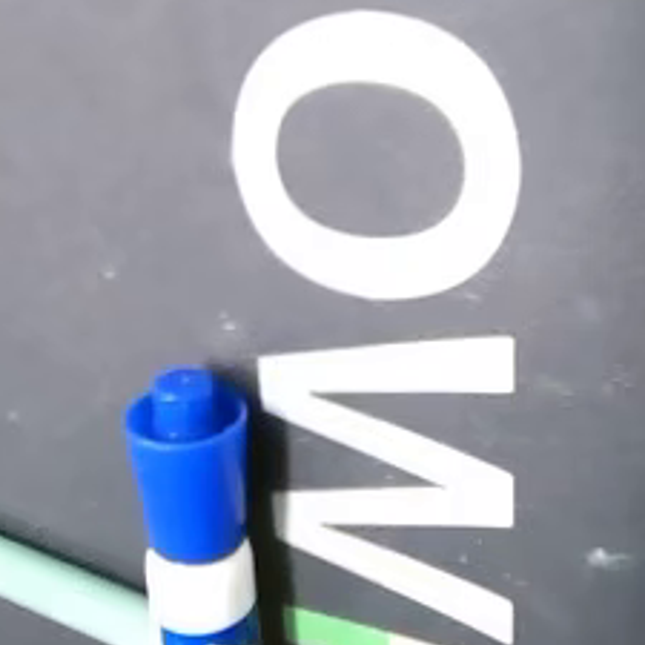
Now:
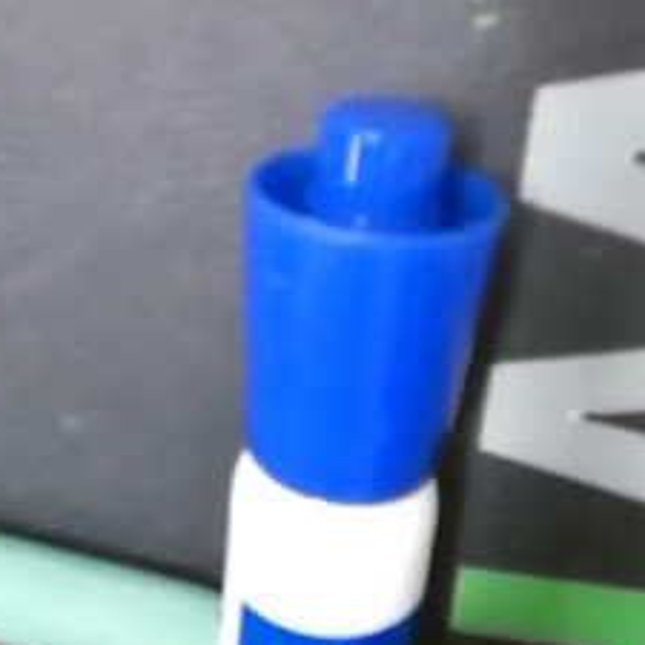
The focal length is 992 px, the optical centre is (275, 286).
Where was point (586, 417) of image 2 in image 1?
[322, 525]
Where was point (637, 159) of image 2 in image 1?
[311, 394]
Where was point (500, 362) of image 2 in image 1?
[275, 492]
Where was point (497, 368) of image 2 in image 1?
[274, 495]
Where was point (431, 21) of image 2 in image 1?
[208, 327]
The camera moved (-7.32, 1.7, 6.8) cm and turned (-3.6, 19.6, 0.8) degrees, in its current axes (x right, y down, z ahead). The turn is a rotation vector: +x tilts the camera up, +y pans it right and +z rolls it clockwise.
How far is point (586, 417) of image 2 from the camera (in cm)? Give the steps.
Match in image 1: (322, 525)
Lens distortion: small
Without the rotation = (322, 525) rotated by (3.6, -19.6, -0.8) degrees = (-21, 470)
Parallax in x = -21 - 586 = -607 px
Pixels from centre = -21 - 275 = -296 px
Depth = (focal length × move right - pixels from centre × move ahead) / parallax = (992 × (-7.32) - (-296) × 6.8) / (-607) = (-7261.44 - (-2012.8)) / (-607) = -5248.64 / (-607) = 8.6 cm
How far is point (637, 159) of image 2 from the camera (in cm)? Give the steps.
Match in image 1: (311, 394)
Lens distortion: small
Without the rotation = (311, 394) rotated by (3.6, -19.6, -0.8) degrees = (-36, 336)
Parallax in x = -36 - 637 = -673 px
Pixels from centre = -36 - 275 = -311 px
Depth = (focal length × move right - pixels from centre × move ahead) / parallax = (992 × (-7.32) - (-311) × 6.8) / (-673) = (-7261.44 - (-2114.8)) / (-673) = -5146.64 / (-673) = 7.6 cm
